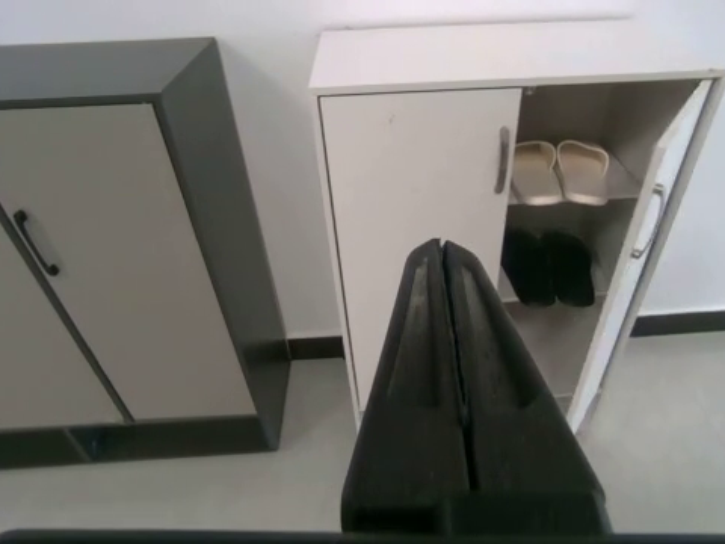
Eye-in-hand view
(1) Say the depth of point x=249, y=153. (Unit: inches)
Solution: 41.2in
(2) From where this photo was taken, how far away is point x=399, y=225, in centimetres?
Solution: 79.1cm
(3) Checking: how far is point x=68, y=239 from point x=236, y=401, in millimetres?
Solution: 446mm
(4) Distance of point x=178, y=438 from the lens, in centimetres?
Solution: 118.9cm
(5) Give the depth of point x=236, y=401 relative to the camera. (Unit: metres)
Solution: 1.060m
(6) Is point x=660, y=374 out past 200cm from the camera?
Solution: no
